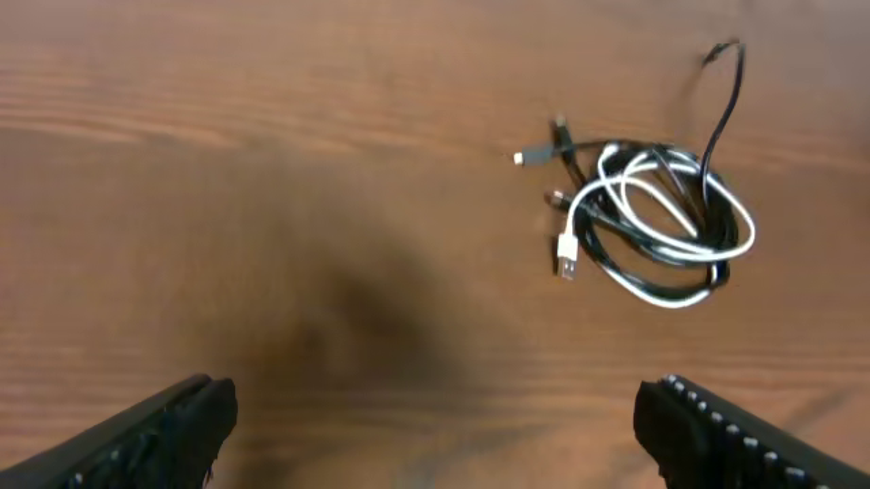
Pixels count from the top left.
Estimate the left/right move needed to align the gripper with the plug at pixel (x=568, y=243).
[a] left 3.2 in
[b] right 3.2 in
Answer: [b]
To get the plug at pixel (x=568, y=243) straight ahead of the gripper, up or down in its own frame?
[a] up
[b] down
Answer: [b]
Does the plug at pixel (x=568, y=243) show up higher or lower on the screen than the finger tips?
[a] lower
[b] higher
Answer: [b]
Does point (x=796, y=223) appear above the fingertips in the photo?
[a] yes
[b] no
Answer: [a]
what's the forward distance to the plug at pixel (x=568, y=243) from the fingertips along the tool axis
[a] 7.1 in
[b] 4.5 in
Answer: [a]
